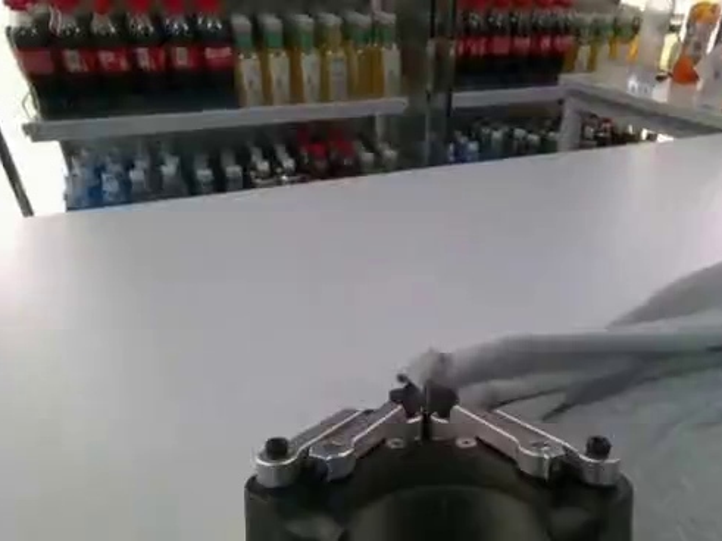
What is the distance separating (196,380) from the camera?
28.2 centimetres

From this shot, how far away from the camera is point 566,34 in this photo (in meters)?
1.379

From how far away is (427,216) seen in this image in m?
0.472

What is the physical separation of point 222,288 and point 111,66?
3.152 ft

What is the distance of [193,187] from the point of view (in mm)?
1272

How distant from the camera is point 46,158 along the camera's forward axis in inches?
61.23

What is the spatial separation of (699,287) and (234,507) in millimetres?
339

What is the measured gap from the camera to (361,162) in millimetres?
1350

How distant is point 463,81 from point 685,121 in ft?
1.996

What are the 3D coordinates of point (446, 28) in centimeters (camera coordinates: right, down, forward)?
(20.2, -57.1, 113.7)

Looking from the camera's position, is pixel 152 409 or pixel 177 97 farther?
pixel 177 97

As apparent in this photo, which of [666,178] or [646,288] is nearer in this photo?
[646,288]

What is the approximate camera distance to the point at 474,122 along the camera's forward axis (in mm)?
1562

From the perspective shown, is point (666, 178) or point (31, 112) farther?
point (31, 112)

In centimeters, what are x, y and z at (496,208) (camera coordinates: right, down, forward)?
(13.8, -6.4, 48.8)

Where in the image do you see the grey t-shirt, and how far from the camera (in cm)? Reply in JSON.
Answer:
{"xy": [685, 344], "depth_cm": 27.1}

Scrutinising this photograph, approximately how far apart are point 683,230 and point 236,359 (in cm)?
41.5

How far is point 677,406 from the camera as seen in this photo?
24.7cm
